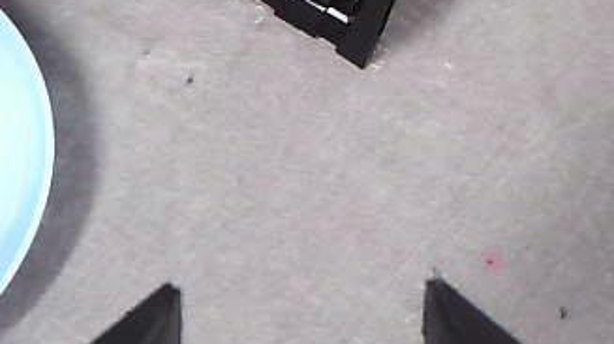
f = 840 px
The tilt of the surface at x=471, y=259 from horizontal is 0 deg.
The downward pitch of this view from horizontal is 74 deg.
